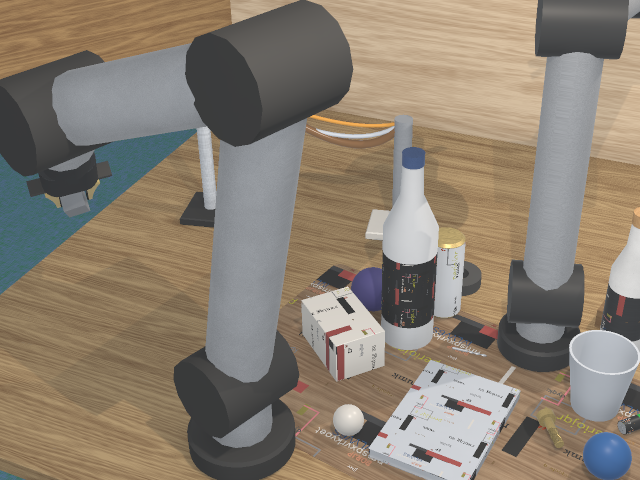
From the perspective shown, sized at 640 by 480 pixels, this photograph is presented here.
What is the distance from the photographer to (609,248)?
1.56 m

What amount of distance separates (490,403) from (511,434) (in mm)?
50

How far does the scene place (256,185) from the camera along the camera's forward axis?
2.929ft

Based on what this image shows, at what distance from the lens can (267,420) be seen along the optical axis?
3.801ft

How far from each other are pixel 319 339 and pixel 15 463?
0.43m

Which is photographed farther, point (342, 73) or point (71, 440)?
point (71, 440)

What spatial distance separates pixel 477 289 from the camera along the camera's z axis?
57.74 inches

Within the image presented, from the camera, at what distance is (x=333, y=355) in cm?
128.2

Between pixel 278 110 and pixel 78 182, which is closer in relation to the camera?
pixel 278 110

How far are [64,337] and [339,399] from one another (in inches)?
16.92

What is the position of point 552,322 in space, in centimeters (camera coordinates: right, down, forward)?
(31.6, 11.2, 127.5)

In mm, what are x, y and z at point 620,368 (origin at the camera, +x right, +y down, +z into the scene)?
(395, 169, 1236)

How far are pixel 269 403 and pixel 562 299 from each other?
1.379 ft

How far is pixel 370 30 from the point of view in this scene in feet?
6.17

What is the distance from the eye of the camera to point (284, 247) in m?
0.97

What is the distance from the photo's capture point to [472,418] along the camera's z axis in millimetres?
1215

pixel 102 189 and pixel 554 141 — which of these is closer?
pixel 554 141

